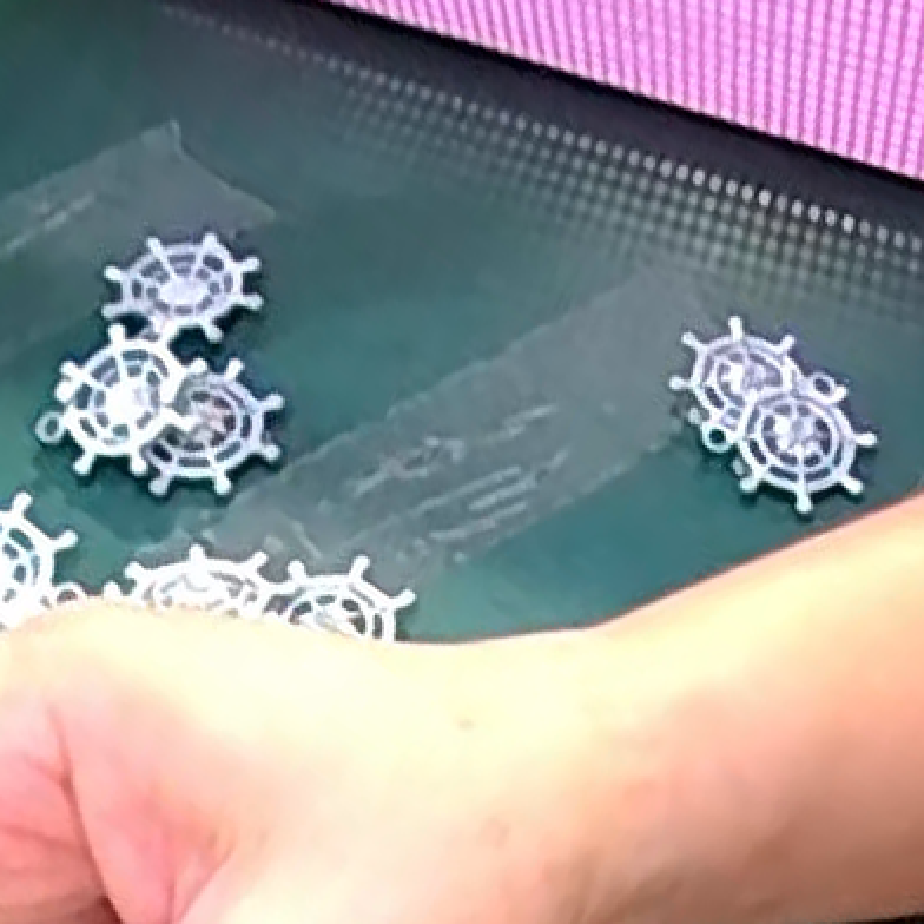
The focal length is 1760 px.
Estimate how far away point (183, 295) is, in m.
0.38
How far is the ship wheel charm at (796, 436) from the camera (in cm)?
37.0
